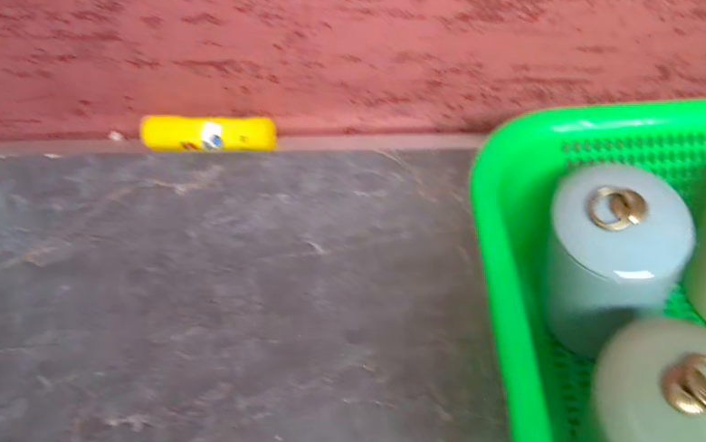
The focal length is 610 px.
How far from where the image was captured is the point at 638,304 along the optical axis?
0.316m

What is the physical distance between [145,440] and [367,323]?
130 mm

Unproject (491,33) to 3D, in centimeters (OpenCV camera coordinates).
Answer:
(10.9, -13.8, 46.0)

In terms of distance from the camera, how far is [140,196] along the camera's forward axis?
19.44 inches

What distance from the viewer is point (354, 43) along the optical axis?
1.573 feet

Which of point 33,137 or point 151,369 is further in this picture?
point 33,137

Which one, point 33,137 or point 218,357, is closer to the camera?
point 218,357

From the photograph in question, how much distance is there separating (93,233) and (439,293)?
0.788 feet

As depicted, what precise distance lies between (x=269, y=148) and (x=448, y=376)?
24.2 cm

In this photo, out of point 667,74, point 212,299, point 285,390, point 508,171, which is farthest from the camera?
point 667,74

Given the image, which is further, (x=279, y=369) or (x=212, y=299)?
(x=212, y=299)

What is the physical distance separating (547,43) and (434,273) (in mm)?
197

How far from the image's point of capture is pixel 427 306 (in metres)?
0.408

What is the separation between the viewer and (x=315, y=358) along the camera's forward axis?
15.55 inches

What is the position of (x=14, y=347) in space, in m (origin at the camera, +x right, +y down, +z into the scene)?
(-0.189, 0.066, 0.426)

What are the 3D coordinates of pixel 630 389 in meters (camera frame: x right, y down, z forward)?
(0.123, 0.071, 0.257)

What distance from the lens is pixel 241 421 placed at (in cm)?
37.7

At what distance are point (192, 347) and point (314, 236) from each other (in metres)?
0.100

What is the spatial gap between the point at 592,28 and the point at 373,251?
9.27 inches

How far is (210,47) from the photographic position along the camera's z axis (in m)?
0.494

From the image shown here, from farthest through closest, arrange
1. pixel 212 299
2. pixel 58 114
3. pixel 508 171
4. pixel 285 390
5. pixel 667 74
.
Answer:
1. pixel 58 114
2. pixel 667 74
3. pixel 212 299
4. pixel 285 390
5. pixel 508 171

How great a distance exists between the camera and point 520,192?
0.367 m

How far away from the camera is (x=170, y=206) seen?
486 mm
